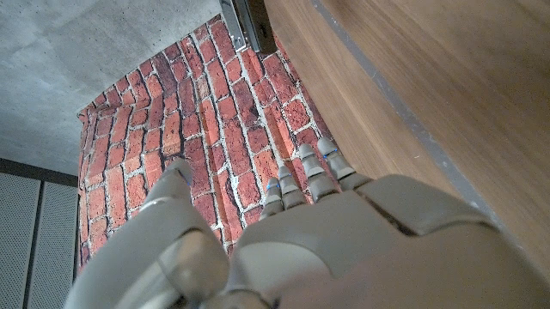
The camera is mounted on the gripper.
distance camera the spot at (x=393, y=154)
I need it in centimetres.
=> It's 25.5 centimeters away.
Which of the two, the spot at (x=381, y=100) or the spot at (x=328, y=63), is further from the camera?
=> The spot at (x=328, y=63) lies farther out.
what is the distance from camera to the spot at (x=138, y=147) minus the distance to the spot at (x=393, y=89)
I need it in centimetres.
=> Close to 44.1 centimeters.
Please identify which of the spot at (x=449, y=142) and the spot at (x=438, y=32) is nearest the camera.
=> The closer one is the spot at (x=438, y=32).
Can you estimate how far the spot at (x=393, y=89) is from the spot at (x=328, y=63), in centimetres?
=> The distance is about 16.1 centimeters.
